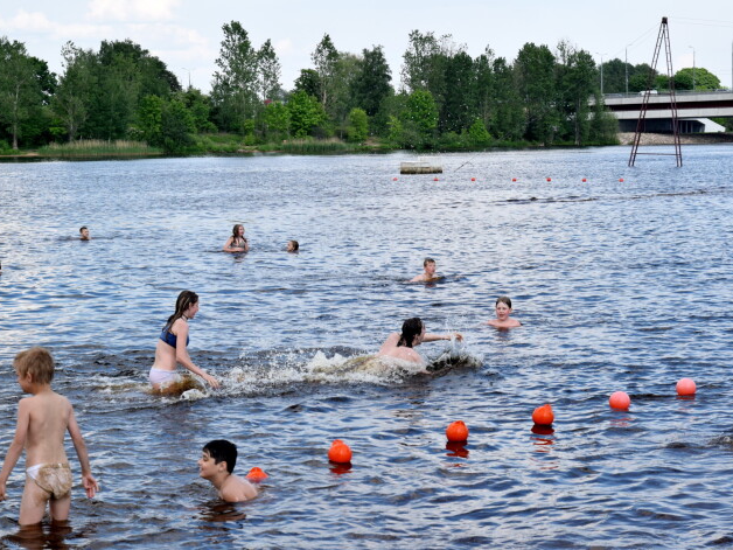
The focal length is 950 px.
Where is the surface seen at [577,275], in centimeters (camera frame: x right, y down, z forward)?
(627, 0, 2827)

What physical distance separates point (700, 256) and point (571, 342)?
48.7 ft

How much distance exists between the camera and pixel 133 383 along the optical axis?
16057 millimetres

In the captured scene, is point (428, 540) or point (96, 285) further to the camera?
point (96, 285)

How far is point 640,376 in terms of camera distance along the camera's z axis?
16254 mm

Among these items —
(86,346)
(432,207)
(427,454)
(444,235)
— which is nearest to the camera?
(427,454)

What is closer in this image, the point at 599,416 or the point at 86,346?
the point at 599,416

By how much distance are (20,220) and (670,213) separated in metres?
33.5

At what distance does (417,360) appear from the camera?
16.8 m

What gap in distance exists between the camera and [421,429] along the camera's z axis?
13732mm

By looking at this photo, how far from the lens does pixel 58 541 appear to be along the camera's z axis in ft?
32.5

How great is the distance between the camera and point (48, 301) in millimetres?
24880

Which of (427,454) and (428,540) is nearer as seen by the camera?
(428,540)

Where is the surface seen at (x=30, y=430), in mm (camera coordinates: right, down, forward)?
(-3240, 1499, 9180)

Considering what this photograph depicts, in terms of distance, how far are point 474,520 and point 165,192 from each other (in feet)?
204

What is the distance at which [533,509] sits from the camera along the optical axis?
35.4 feet

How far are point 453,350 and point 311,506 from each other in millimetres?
6933

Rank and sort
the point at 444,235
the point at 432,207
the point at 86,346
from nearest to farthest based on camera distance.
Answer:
the point at 86,346, the point at 444,235, the point at 432,207

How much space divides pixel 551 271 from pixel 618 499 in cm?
1858

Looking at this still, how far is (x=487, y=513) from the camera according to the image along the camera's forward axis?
10.7 metres

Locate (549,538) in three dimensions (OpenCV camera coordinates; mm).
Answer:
(1925, 2779, 10003)

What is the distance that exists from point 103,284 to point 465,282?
34.6 ft

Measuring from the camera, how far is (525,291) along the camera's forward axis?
83.8ft
